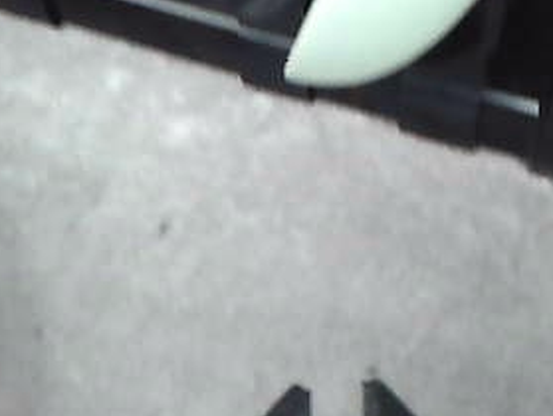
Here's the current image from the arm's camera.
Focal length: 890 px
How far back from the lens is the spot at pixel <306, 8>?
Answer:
The spot at pixel <306, 8> sits about 0.242 meters away.
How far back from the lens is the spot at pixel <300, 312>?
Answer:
The spot at pixel <300, 312> sits about 0.239 meters away.
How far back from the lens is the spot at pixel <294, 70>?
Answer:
The spot at pixel <294, 70> sits about 0.194 meters away.
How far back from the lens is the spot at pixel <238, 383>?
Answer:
The spot at pixel <238, 383> sits about 0.234 meters away.
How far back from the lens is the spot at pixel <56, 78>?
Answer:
The spot at pixel <56, 78> sits about 0.290 meters away.
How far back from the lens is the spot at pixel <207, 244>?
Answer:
The spot at pixel <207, 244> sits about 0.254 meters away.
